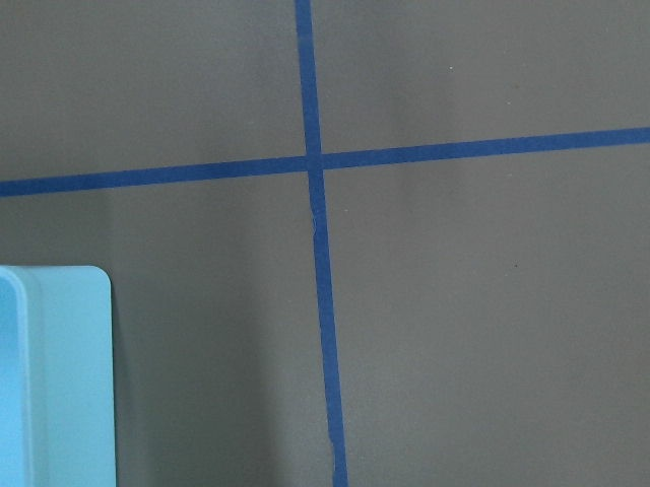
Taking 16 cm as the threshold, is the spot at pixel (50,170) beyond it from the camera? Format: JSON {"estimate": true}
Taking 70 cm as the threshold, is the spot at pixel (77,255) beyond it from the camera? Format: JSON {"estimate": false}
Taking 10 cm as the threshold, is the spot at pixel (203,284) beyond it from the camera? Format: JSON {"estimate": true}
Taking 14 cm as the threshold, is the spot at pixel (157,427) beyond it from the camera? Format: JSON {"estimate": true}
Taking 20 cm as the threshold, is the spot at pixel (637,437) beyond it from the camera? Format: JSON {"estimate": true}
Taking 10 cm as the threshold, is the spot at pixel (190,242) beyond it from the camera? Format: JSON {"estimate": true}
